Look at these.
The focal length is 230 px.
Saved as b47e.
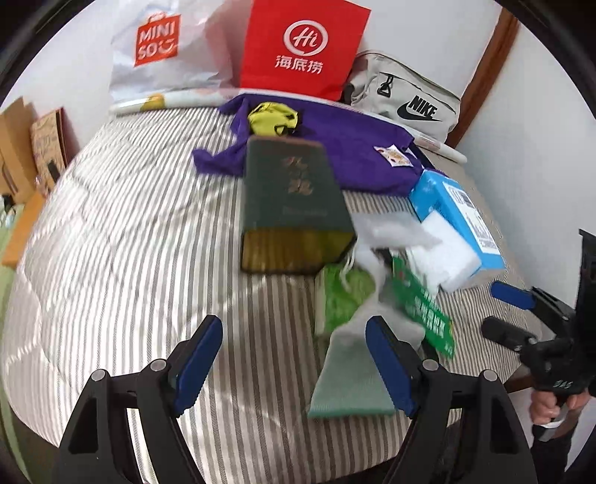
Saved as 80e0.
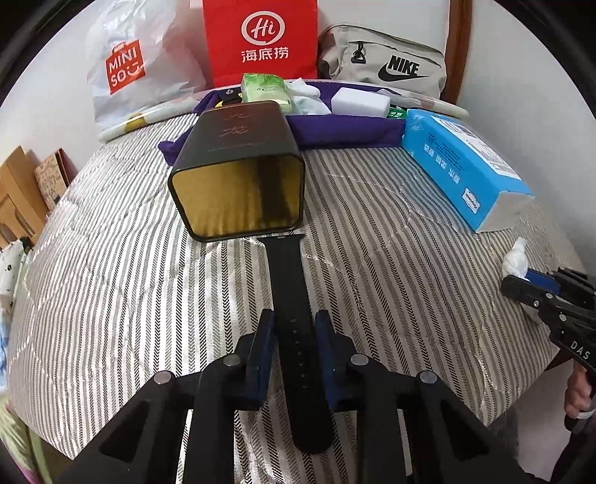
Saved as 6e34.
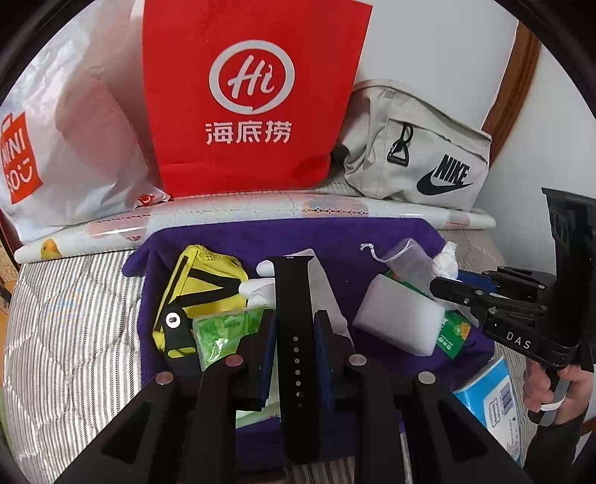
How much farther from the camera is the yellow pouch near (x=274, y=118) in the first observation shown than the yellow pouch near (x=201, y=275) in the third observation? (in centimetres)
7.6 centimeters
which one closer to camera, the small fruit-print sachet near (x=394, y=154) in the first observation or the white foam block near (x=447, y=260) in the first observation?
The white foam block
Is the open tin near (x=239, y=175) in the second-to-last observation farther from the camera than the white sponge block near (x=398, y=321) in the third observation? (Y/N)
N
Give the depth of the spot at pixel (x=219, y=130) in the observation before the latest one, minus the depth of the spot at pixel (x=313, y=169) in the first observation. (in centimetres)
-4.5 centimeters
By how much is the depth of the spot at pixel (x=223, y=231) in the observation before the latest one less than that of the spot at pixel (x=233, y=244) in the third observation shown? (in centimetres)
6.5 centimeters
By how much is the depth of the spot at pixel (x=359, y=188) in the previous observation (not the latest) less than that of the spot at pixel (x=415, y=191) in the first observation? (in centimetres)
9.1 centimeters
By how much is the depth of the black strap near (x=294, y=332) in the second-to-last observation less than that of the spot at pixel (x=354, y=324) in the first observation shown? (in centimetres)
2.1 centimeters
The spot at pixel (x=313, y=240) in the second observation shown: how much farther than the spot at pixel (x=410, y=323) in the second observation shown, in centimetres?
About 3.5 centimeters
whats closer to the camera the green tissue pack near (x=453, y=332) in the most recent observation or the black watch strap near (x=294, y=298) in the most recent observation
The black watch strap
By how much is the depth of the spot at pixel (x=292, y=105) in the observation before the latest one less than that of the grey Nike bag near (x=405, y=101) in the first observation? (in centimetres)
13.9 centimeters
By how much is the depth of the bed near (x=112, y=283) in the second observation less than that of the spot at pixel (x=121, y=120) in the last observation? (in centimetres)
2.8 centimeters
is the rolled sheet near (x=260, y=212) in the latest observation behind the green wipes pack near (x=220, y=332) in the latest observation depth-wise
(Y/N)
Y
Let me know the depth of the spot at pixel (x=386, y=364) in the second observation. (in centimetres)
About 11.0 centimeters
